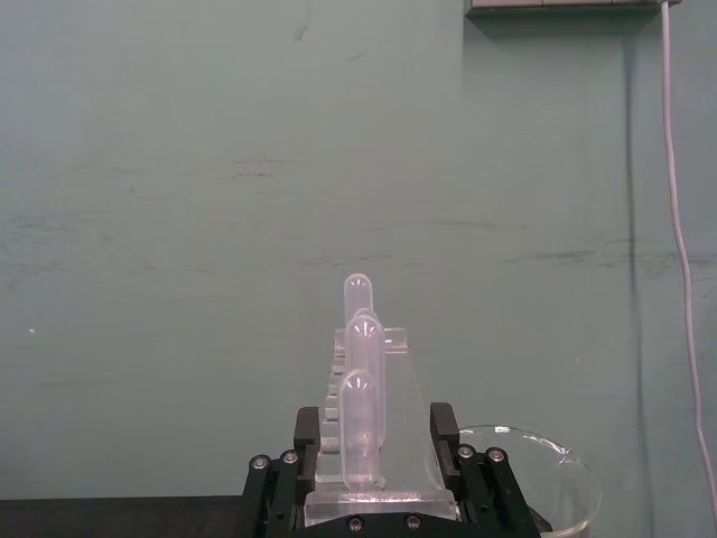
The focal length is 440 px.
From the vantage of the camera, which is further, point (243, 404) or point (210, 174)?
point (243, 404)

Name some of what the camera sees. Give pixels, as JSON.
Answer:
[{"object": "rack", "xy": [406, 432]}]

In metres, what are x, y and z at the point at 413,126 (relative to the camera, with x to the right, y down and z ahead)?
(0.076, -0.190, 0.580)

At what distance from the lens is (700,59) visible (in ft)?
1.86

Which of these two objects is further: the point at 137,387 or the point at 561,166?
the point at 137,387

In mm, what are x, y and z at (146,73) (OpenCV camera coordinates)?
(-267, -250, 556)

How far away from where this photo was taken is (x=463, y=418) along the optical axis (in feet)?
2.23

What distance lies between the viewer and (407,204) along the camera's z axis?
598 millimetres

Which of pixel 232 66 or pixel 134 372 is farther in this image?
pixel 134 372

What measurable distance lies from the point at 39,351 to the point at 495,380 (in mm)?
680

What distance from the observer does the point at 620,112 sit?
23.12 inches

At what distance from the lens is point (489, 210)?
60.6 cm

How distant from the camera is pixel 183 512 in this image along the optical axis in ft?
1.22

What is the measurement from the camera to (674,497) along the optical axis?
73.7 centimetres

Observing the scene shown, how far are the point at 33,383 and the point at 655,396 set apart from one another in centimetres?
96.2

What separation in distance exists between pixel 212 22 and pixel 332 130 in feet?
0.65

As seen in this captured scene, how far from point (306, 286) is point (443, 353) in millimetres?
222

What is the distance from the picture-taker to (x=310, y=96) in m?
0.57
